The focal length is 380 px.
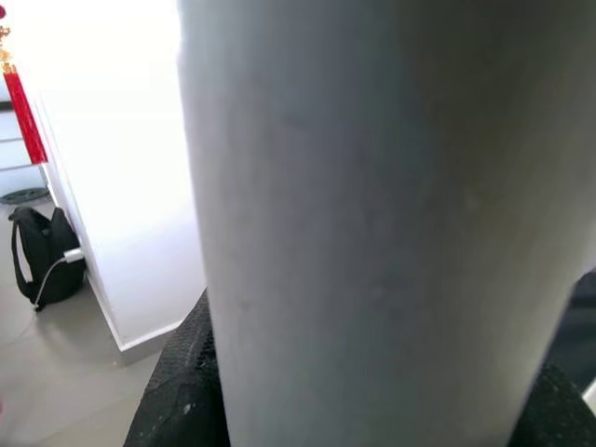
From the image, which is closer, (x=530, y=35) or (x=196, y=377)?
(x=530, y=35)

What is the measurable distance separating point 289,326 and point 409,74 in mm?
38

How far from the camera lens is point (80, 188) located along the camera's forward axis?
861 millimetres

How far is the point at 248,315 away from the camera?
0.06 metres

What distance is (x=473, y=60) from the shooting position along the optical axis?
0.04m

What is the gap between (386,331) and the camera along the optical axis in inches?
2.13

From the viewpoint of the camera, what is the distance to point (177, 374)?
6.4 cm

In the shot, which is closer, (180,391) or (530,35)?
(530,35)

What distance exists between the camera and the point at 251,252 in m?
0.06

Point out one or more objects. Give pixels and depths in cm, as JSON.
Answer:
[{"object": "leg", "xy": [372, 224], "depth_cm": 4.8}]

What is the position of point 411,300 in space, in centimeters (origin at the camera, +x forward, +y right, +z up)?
(5.2, 1.5, -1.1)

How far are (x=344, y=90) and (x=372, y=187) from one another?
0.01 m

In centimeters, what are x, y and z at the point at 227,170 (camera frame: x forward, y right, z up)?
(5.4, -1.0, 0.7)

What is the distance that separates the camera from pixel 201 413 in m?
0.06

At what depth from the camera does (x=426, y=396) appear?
59 mm

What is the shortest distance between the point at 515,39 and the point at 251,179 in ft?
0.12

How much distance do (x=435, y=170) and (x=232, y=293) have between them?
0.04 metres
